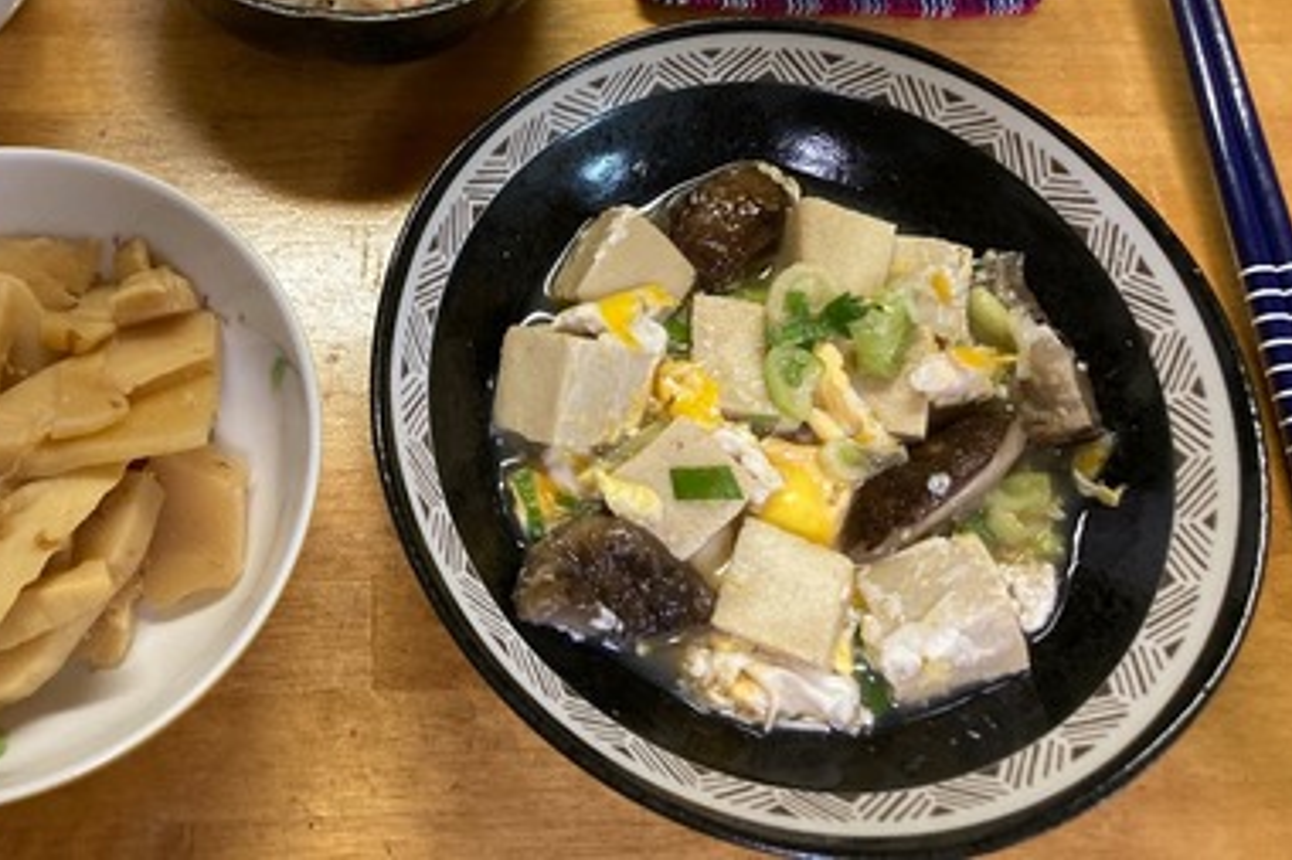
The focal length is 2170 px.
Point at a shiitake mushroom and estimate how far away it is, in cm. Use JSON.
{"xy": [610, 582], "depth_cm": 49.4}
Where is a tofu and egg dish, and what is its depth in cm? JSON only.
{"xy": [793, 457], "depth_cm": 52.7}
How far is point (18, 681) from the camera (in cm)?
46.4
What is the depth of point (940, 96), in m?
0.562
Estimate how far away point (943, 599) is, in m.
0.502
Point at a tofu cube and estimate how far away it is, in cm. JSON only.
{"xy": [940, 620], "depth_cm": 49.9}
